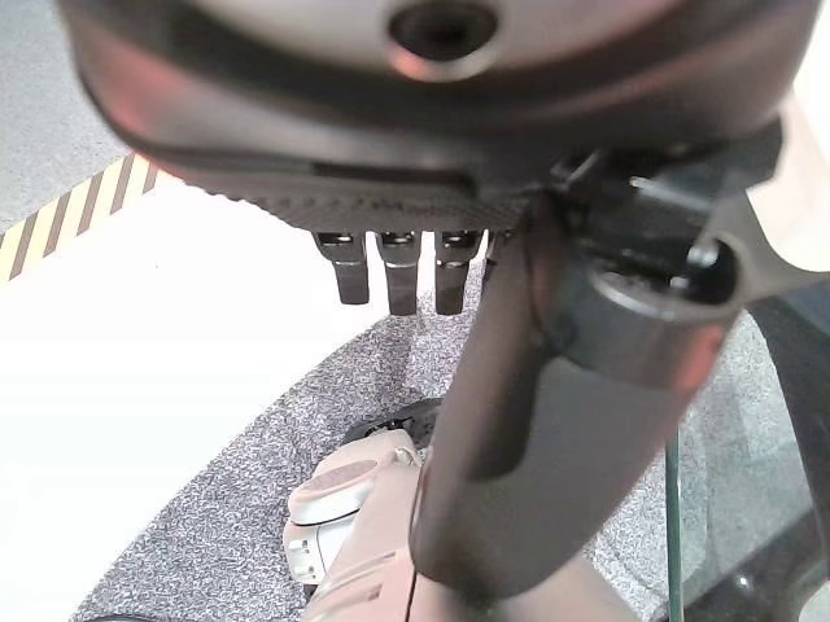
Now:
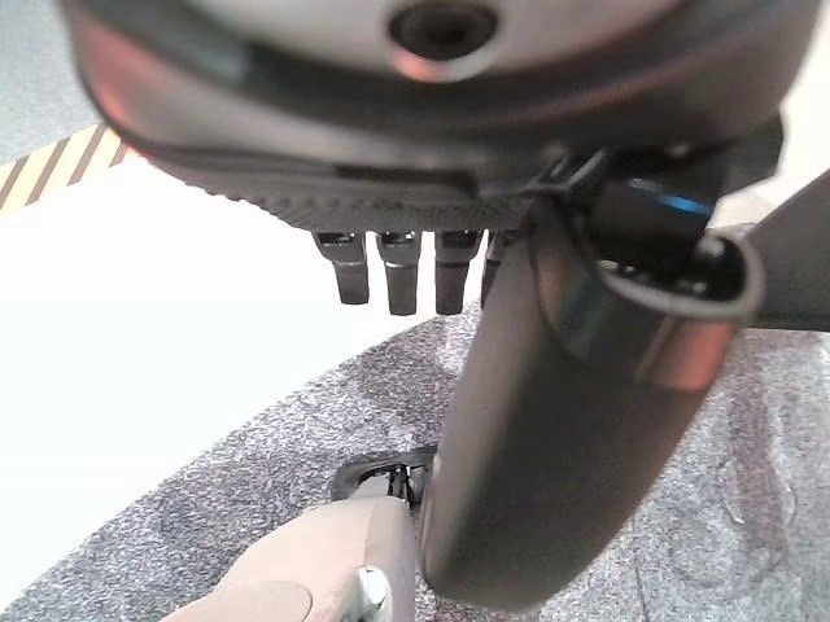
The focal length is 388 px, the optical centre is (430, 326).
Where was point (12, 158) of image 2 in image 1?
[56, 194]
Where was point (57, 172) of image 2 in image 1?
[99, 203]
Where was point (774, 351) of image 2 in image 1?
hidden
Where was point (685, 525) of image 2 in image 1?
hidden
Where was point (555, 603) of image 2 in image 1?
hidden
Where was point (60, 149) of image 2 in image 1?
[97, 182]
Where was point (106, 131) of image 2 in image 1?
[135, 158]
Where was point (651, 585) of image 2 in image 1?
hidden
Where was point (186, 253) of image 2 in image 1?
[218, 261]
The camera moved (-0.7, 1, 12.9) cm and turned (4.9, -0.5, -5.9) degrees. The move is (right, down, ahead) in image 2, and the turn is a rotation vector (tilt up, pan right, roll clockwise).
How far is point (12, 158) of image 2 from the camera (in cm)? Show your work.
Match in image 1: (56, 194)
Lens distortion: too large to triangulate
Estimated depth ~ 51.9 cm
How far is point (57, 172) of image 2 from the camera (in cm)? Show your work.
Match in image 1: (99, 203)
Lens distortion: small
Corrected for the turn = (99, 203) rotated by (-4.9, 0.5, 5.9) degrees = (126, 208)
Disparity in x = 126 - 57 = 69 px
Pixels from centre = 126 - 430 = -304 px
Depth = (focal length * move right - pixels from centre * move ahead) / disparity = (388 * (-0.7) - (-304) * 12.9) / 69 = (-271.6 - (-3921.6)) / 69 = 3650 / 69 = 52.9 cm
